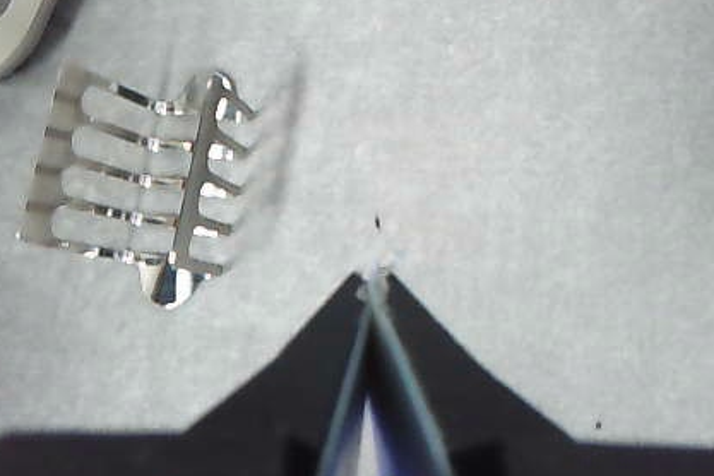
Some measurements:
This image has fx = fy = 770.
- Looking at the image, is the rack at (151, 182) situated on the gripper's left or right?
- left
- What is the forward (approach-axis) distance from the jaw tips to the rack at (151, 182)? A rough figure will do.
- 9in
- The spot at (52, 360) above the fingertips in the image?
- no
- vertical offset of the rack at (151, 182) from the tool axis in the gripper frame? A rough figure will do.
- 3in down
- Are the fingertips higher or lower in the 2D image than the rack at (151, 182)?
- lower
